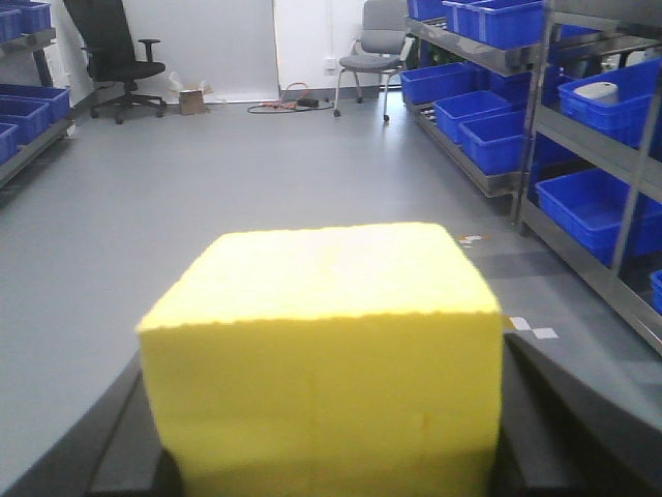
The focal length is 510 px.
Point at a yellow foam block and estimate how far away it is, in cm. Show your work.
Position in the image: (326, 352)
Edges: (141, 359), (502, 359)
Size in pixels = 502 - 141 = 361 px
Real size: about 5.4 cm
Depth = focal length * real size / size in pixels = 510 * 5.4 / 361 = 7.6 cm
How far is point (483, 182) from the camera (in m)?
2.345
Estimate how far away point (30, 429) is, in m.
1.360
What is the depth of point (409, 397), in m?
0.078
